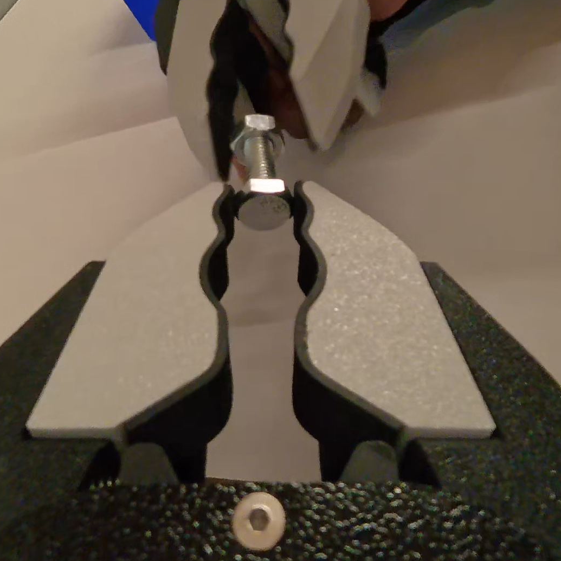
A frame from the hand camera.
**For pixel (382, 297) and pixel (449, 440), whose distance to the camera is larger? Tell me briefly.**
Pixel (382, 297) is farther.

**For pixel (536, 205) and pixel (411, 410), whose distance to the camera is larger? Tell me briefly.**
Pixel (536, 205) is farther.

**Depth estimate for pixel (511, 436), please. Answer in centimetres. Tell me briefly.**
Roughly 6.9 cm from the viewpoint.

**Tell me how far into the scene pixel (55, 442) sits, measured from the camera. Answer in centimetres. Tell me briefly.**
The camera is 6.4 cm from pixel (55, 442).

**What is the true 3D distance from pixel (382, 297) to pixel (355, 370) in centimetres? Tell me briefly.**
I'd say 1.9 cm.

**how far between pixel (449, 440) and pixel (511, 436)
Answer in centimetres. Tell me briefly.**
The distance is about 0.9 cm.

**Let me know the depth of pixel (355, 370). Answer in centimetres. Tell me briefly.**
About 7.6 cm from the camera.

